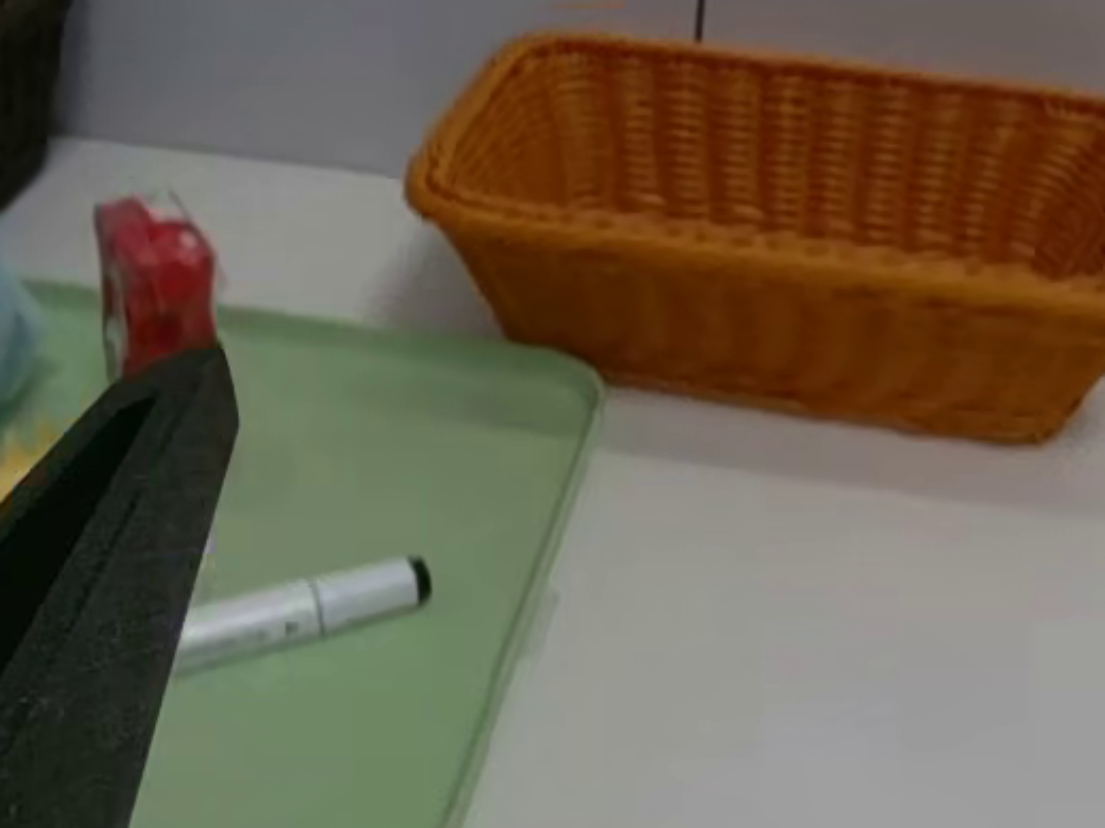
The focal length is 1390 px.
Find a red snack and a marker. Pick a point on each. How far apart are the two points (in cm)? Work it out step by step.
Red snack: at (158, 260), depth: about 44.4 cm
Marker: at (252, 622), depth: about 42.2 cm
Offset in the image plane: about 11.9 cm
Depth offset = 44.4 - 42.2 = 2.2 cm
Distance = sqrt(offset in the image plane^2 + depth offset^2) = sqrt(11.9^2 + 2.2^2) = 12.1 cm
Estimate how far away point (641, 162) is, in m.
0.652
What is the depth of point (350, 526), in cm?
47.9
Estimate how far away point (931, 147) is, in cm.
62.5
